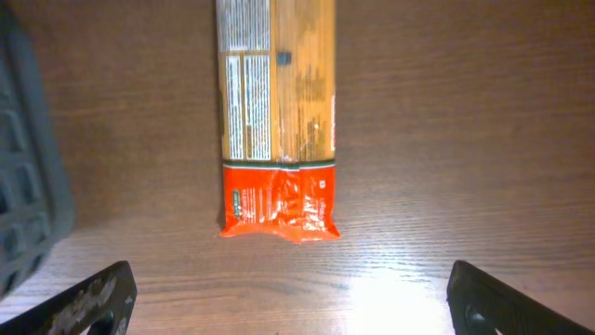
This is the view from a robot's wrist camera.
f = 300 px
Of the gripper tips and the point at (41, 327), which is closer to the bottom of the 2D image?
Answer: the point at (41, 327)
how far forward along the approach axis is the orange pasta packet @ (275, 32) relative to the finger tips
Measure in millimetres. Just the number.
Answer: 158
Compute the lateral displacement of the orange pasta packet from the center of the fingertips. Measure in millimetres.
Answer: 15 to the left
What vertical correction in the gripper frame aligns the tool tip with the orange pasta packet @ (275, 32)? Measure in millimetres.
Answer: 69 up
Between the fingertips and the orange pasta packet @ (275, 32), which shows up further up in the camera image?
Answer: the orange pasta packet @ (275, 32)
